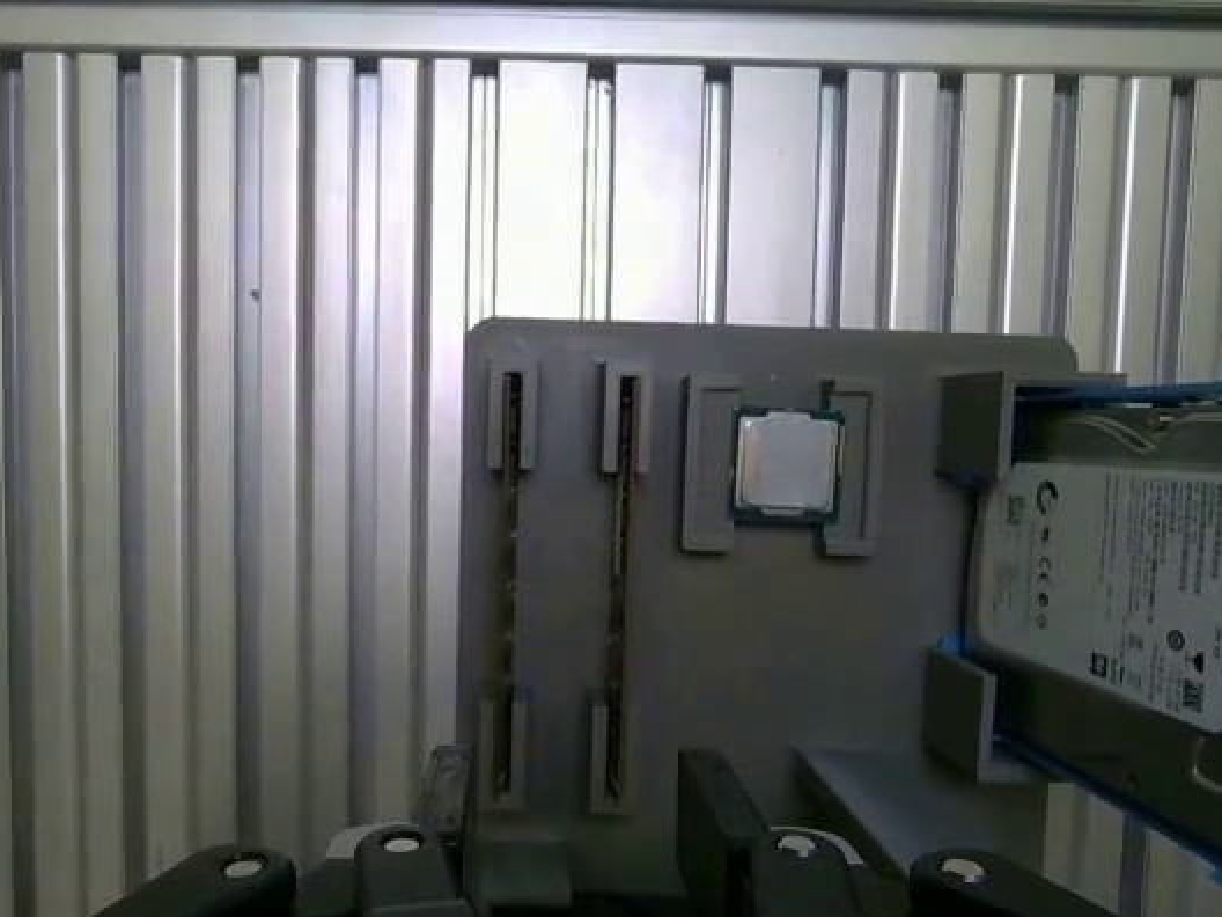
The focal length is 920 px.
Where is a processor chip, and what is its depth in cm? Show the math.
Position in the image: (785, 459)
Opposite edges: (788, 411), (788, 522)
Span in pixels = 522 - 411 = 111 px
True span ~ 3.6 cm
Distance = focal length * true span / span in pixels = 920 * 3.6 / 111 = 29.8 cm
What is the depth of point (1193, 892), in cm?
32.3
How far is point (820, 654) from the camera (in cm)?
30.8
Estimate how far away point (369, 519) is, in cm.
31.2
